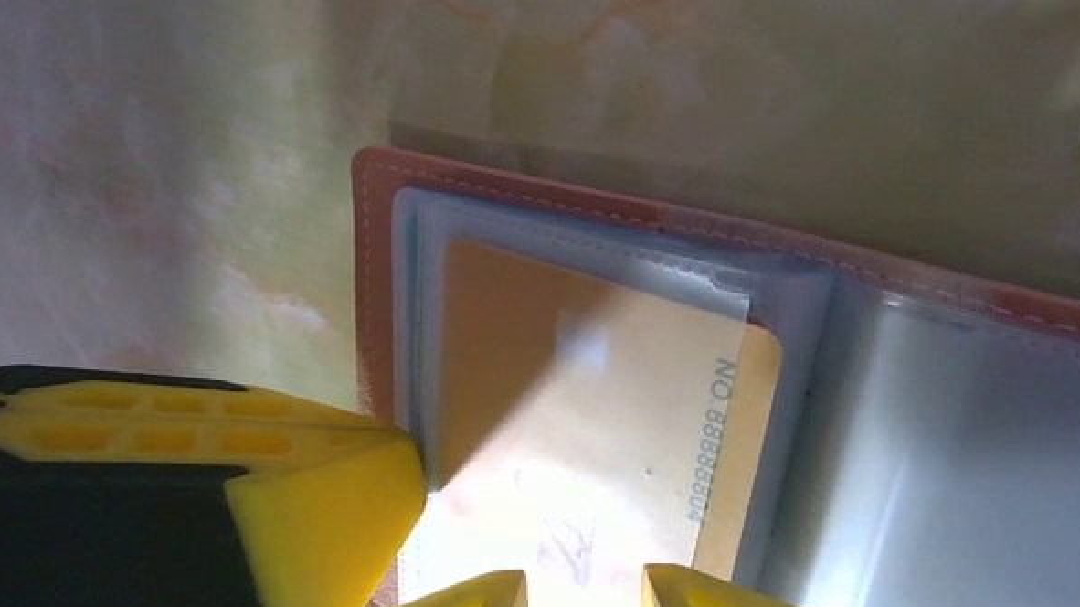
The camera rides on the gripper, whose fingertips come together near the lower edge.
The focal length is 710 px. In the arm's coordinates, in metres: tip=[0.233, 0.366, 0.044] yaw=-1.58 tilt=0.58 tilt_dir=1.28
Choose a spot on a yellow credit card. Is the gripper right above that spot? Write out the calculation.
Yellow credit card: at (603, 414)
Where the gripper would land: (642, 539)
Gap right in the image ~ -0.006 m
Gap up in the image ~ 0.019 m
Image right, in the arm's axes = (cos(yaw), sin(yaw)) = (cos(-1.58), sin(-1.58)) = (-0.009, -1.000)
Image up, in the arm's axes = (-sin(yaw), cos(yaw)) = (1.000, -0.009)
Move = gap right * image right + gap up * image up = -0.006 * (-0.009, -1.000) + 0.019 * (1.000, -0.009) = (0.019, 0.006) m
Target = tip + move = (0.233, 0.366) + (0.019, 0.006) = (0.252, 0.372) m
Length of the move = sqrt(0.019**2 + 0.006**2) = 0.01992 m
Lined up (within 0.02 m)? 0.01992 < 0.02, so yes
